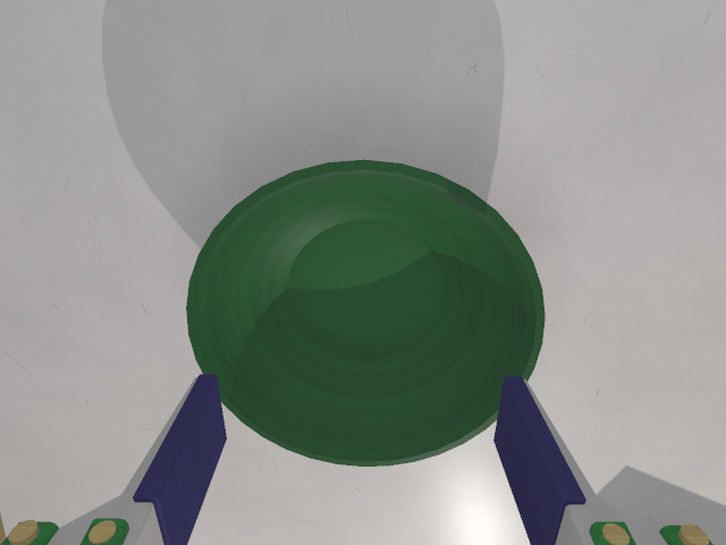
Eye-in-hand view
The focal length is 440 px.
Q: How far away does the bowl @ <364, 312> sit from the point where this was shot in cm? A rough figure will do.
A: 19 centimeters
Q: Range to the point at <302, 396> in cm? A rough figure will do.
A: 19 centimeters
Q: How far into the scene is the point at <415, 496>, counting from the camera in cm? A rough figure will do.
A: 24 centimeters
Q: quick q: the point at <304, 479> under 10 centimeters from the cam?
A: no
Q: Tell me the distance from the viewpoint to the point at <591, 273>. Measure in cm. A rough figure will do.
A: 18 centimeters
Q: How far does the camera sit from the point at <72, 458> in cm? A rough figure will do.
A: 24 centimeters
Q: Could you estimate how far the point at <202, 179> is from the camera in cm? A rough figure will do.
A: 17 centimeters
